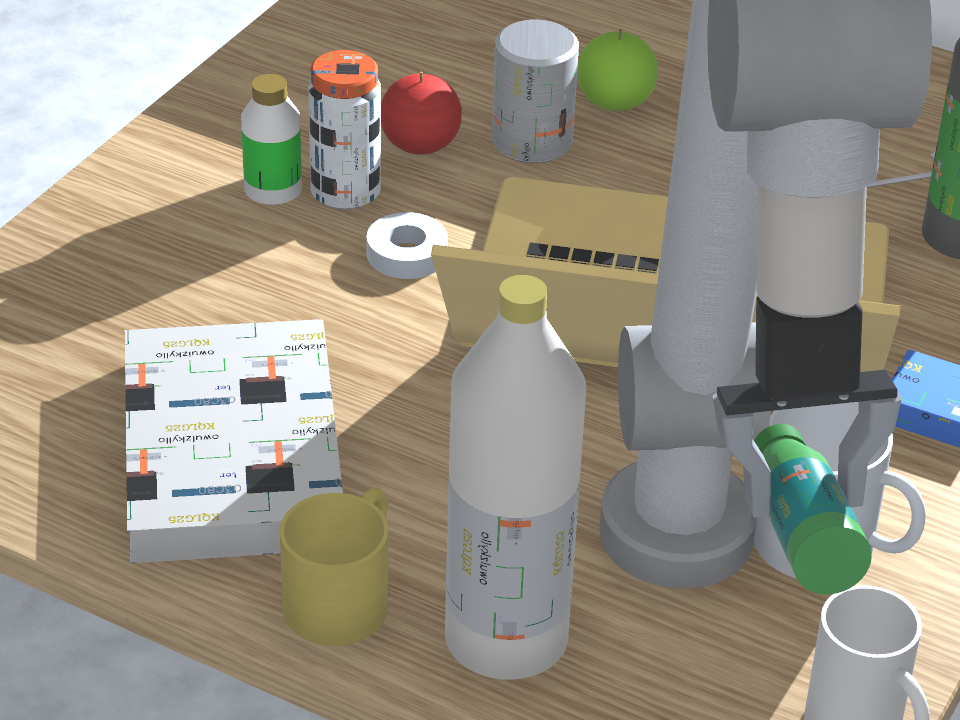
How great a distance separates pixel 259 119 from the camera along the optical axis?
2036mm

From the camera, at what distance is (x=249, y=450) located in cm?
178.7

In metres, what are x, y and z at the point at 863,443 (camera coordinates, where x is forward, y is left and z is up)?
(1.294, -0.208, -0.045)

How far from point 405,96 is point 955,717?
91.3 centimetres

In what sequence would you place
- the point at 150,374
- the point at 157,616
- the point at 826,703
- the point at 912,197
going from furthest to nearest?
1. the point at 912,197
2. the point at 150,374
3. the point at 157,616
4. the point at 826,703

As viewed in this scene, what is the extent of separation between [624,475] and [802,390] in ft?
1.695

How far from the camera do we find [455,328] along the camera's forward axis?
74.88 inches

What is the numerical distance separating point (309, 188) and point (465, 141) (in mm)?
159

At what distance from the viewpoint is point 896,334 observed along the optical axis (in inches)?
77.49

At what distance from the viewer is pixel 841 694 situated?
1576 millimetres

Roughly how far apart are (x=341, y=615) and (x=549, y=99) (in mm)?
617

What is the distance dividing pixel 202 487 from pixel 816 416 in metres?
0.456

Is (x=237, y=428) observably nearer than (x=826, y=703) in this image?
No

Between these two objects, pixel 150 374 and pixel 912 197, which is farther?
pixel 912 197

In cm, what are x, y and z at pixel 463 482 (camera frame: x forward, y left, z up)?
(156.4, 1.1, -8.0)

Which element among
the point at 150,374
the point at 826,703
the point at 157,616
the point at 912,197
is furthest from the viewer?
the point at 912,197

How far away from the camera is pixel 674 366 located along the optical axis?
162.7cm

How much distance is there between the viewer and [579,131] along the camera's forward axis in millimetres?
2185

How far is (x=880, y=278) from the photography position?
200.6 centimetres

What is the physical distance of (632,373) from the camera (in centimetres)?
164.3

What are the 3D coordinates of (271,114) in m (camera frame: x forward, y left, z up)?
(2.034, 0.178, 0.210)

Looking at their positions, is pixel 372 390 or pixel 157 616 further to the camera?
pixel 372 390

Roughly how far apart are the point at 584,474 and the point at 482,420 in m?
0.323
